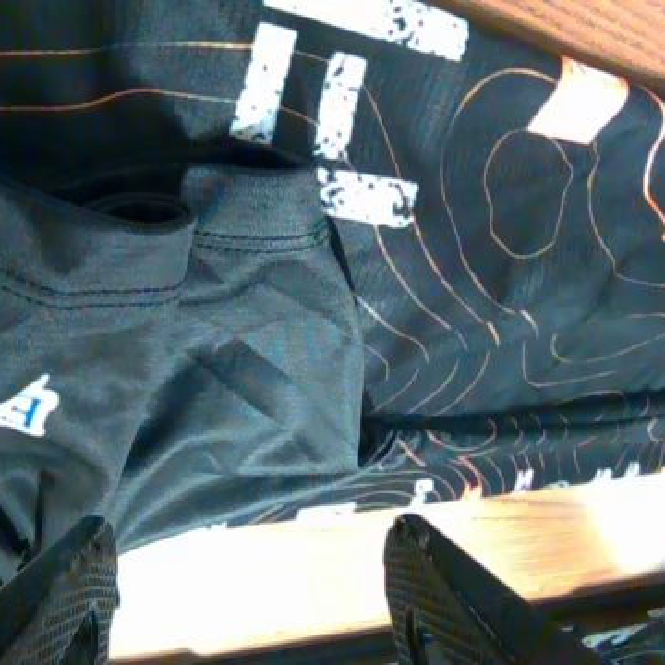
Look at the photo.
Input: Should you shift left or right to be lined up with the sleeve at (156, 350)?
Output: Looks like left.
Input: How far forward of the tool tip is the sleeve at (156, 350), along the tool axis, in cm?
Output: 6.0 centimetres.
